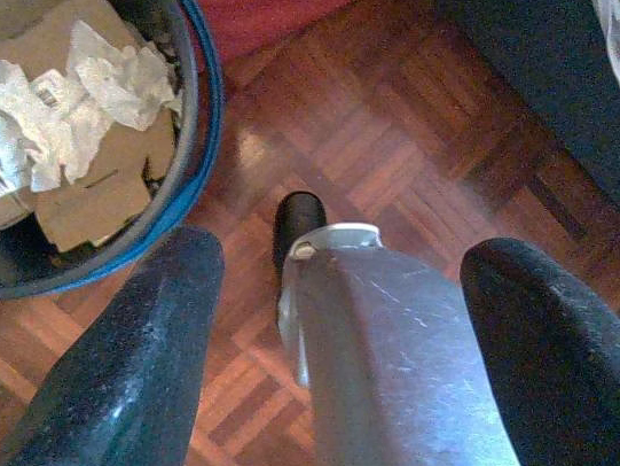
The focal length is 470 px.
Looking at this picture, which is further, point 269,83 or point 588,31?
point 269,83

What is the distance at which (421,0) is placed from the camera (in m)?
0.619

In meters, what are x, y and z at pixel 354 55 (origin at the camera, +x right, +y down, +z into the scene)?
(0.059, -0.237, 0.617)

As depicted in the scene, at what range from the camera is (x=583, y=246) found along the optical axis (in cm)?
67.3

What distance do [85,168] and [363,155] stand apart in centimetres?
34.5

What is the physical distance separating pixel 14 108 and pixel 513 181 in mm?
615

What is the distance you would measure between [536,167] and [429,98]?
0.186 m

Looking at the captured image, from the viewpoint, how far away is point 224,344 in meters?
0.623

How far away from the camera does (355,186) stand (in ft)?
2.061

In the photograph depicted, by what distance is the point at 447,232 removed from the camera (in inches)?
25.46

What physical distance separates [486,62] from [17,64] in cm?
56.4

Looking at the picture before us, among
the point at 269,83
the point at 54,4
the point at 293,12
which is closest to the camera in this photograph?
the point at 54,4

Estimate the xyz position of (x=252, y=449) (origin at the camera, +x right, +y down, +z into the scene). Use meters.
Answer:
(-0.080, 0.299, 0.636)

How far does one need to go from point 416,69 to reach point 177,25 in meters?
0.398

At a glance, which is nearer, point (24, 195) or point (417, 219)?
point (24, 195)

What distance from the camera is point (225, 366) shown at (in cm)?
62.5

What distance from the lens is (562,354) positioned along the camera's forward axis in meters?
0.067

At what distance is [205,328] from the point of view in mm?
84

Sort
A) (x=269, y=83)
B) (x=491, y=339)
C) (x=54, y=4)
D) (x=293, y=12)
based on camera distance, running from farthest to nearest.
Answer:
(x=269, y=83) → (x=293, y=12) → (x=54, y=4) → (x=491, y=339)

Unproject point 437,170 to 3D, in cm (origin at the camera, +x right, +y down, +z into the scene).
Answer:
(17.5, -8.6, 63.9)

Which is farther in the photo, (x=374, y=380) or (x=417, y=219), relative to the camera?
(x=417, y=219)

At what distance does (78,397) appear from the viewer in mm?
56

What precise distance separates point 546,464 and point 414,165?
58.7cm
